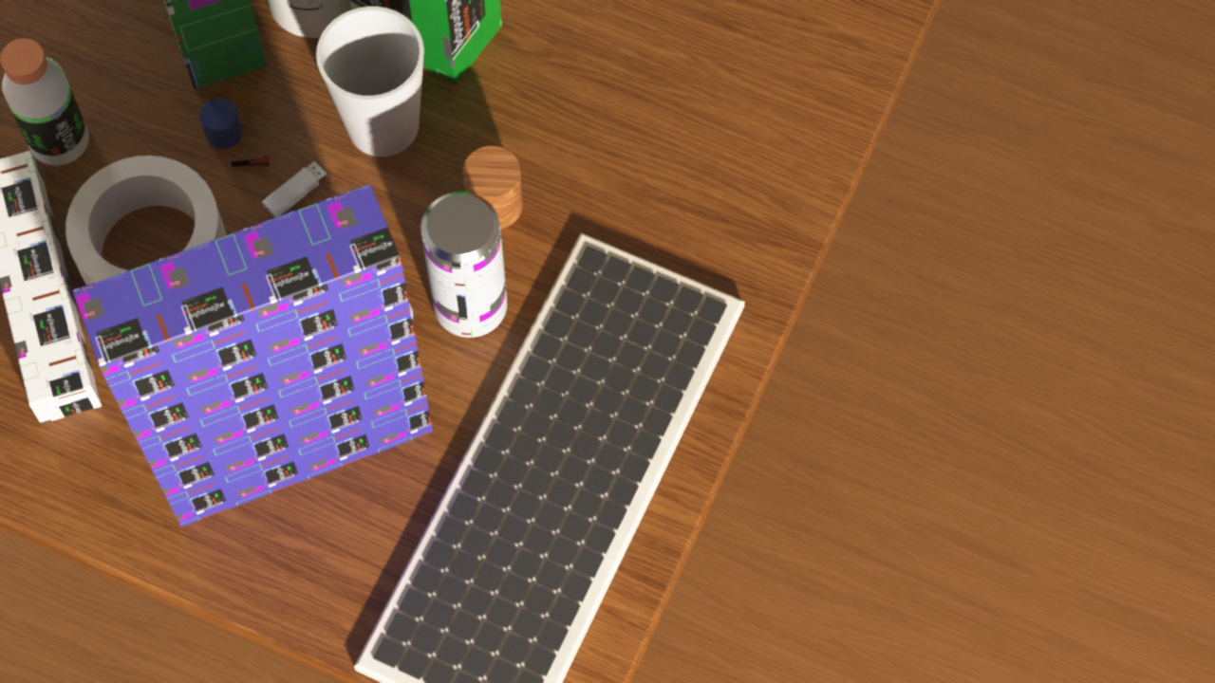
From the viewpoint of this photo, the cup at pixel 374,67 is 5.6 ft away.
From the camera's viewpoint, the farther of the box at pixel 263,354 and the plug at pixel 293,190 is the plug.
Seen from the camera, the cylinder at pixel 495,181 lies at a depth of 5.5 ft.
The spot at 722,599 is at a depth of 8.2 ft.
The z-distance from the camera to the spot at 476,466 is 5.3 ft.
